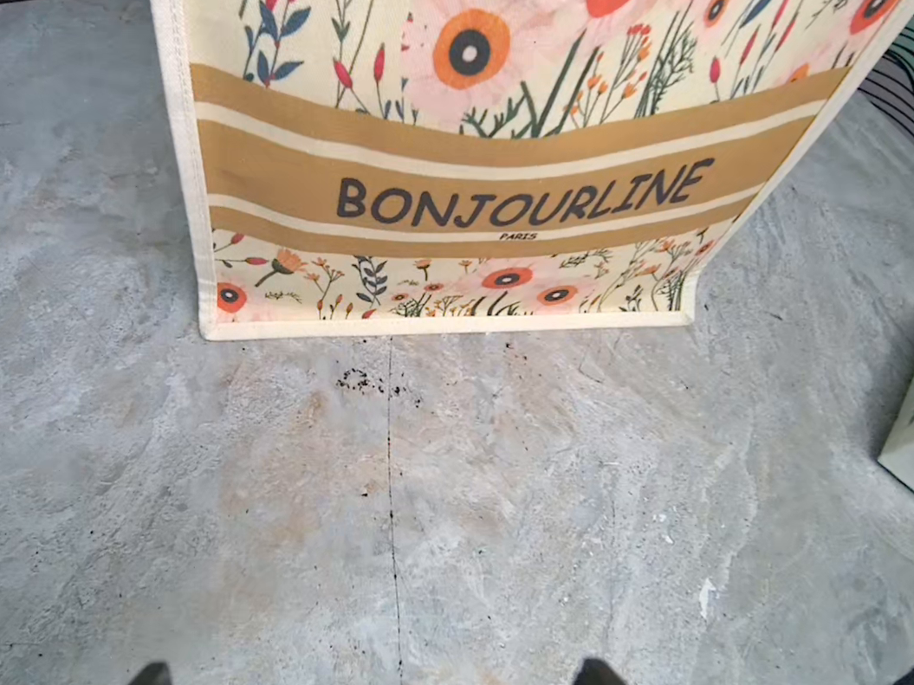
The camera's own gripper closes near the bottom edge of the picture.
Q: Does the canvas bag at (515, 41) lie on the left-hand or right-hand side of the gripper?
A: Right.
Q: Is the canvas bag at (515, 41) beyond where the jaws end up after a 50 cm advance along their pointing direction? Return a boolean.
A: False
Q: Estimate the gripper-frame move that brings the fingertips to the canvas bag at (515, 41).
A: Right: 5.9 cm, up: 8.5 cm, forward: 21.0 cm.
